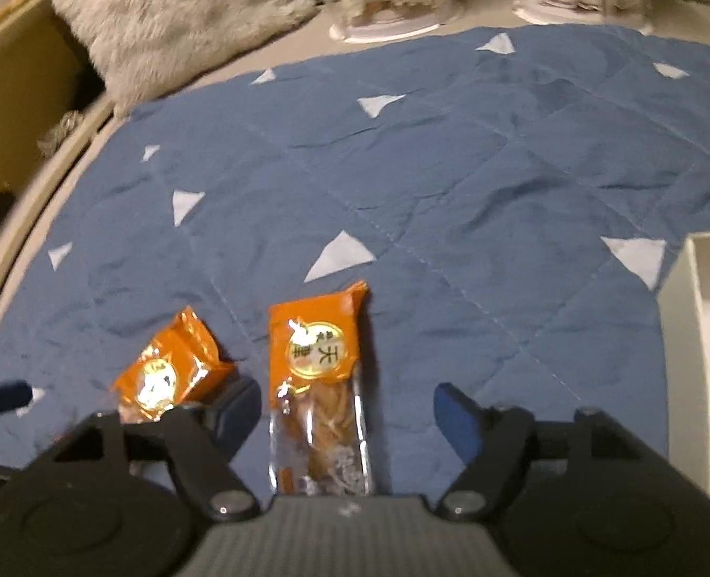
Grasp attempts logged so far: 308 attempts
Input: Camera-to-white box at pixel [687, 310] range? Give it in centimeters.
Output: ~11.9 centimetres.
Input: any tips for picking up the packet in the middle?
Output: Grip gently, avoid crushing the contents
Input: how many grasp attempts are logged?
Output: 308 attempts
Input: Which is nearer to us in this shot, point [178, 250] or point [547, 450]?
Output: Point [547, 450].
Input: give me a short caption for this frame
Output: Gripper over snack packets on quilt
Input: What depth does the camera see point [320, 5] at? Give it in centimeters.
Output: ~58.8 centimetres.
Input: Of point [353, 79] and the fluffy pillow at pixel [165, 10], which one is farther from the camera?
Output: The fluffy pillow at pixel [165, 10].
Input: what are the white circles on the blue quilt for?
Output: The shapes on the quilt are triangles, not circles, and they look like just a printed pattern.
